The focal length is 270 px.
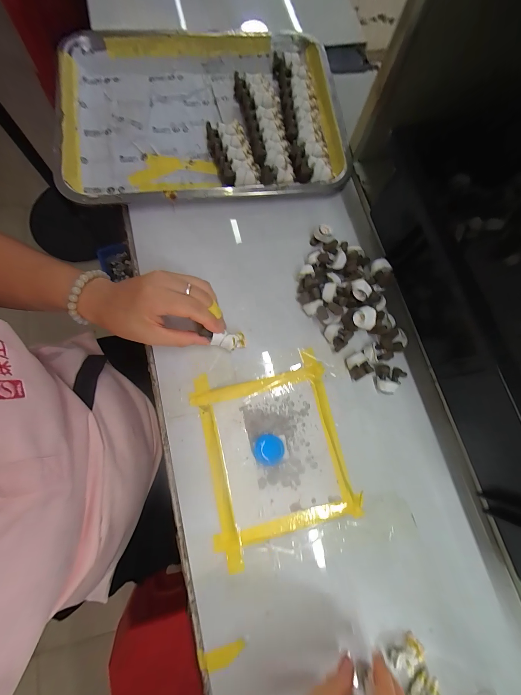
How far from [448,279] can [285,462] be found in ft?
0.894

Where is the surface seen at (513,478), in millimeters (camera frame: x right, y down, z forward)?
(245, 127, 266)

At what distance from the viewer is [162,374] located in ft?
0.946

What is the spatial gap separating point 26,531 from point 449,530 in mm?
361

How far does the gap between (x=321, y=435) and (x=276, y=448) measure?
5.0 cm

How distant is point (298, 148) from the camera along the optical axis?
1.121 ft

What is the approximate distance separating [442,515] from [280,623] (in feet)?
0.605

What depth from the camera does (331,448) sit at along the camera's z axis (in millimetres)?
283

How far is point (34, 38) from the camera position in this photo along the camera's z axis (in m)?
0.751

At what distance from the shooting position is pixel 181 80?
0.370m

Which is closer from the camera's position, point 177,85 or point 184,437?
point 184,437

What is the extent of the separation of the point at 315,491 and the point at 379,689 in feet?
0.429

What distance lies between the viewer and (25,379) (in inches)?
8.75

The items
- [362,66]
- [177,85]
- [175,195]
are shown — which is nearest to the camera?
[175,195]

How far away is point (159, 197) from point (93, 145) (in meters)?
0.128

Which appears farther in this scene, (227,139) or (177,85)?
(177,85)

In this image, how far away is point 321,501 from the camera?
271mm

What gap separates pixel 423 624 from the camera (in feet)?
0.844

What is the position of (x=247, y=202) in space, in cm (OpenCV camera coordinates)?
(-1.6, -17.5, 33.0)

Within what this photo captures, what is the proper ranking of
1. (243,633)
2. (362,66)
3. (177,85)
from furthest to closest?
(362,66)
(177,85)
(243,633)

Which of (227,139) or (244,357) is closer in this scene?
(244,357)

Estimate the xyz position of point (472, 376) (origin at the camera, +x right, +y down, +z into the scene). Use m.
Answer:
(0.228, 0.031, 0.294)

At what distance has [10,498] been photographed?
184 millimetres
